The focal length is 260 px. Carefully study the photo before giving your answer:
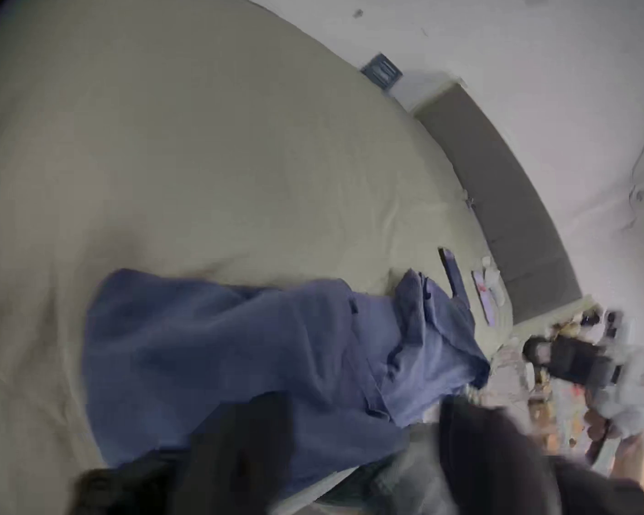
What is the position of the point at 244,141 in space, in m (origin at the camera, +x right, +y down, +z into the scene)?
(-0.091, -0.133, 0.275)

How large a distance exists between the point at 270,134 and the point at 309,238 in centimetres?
15.2

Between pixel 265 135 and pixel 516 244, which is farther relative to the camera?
pixel 516 244

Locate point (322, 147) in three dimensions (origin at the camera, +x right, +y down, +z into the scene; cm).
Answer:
(-0.3, -17.1, 38.4)

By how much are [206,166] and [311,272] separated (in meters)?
0.148

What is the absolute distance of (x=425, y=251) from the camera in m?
0.482

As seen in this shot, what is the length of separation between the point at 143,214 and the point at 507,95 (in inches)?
72.72

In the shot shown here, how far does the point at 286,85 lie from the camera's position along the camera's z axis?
0.401 m

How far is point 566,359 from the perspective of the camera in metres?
0.168

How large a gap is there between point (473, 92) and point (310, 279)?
156.8 cm

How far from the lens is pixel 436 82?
109.1 centimetres

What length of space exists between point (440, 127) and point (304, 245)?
1.145 m

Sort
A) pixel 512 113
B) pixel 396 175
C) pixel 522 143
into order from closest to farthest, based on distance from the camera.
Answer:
pixel 396 175, pixel 512 113, pixel 522 143

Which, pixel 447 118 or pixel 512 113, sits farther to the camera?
pixel 512 113

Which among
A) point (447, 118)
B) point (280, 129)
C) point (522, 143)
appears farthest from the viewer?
point (522, 143)

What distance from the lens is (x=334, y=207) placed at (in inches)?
13.23

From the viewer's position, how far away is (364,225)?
1.210ft

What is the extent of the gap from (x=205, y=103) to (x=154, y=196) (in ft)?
0.484

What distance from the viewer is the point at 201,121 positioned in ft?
0.794

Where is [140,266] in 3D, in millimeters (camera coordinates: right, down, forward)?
(-128, 3, 155)

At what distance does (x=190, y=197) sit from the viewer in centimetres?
20.3

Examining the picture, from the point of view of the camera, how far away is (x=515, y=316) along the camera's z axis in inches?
28.62

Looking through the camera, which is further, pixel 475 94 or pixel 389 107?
pixel 475 94
